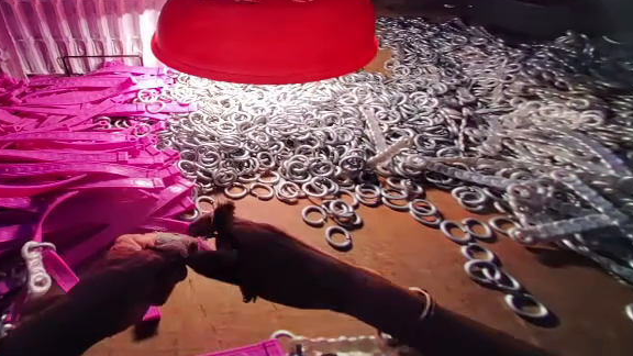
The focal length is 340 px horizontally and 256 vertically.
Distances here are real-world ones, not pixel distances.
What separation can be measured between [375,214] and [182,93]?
13.53 inches

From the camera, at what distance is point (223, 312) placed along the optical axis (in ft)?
1.261

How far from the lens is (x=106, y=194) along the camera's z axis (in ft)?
1.148

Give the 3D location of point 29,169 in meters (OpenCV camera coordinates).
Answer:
(-0.310, 0.003, 0.314)

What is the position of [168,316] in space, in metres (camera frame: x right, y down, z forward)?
(-0.143, 0.187, 0.362)

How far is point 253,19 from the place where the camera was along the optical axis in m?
0.318

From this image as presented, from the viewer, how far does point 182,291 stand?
1.252 feet

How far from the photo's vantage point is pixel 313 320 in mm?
411

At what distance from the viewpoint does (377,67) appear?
2.567ft

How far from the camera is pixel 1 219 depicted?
287 millimetres

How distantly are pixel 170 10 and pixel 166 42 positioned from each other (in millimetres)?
53

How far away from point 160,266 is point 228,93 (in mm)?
392

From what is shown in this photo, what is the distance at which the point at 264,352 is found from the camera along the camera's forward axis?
13.82 inches

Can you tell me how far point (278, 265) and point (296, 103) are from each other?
1.157ft

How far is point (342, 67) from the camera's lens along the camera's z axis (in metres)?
0.386

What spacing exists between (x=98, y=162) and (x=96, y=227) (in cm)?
10.0

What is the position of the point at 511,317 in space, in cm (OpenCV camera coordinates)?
(16.0, 16.5, 48.6)

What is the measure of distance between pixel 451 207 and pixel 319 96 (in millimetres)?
247
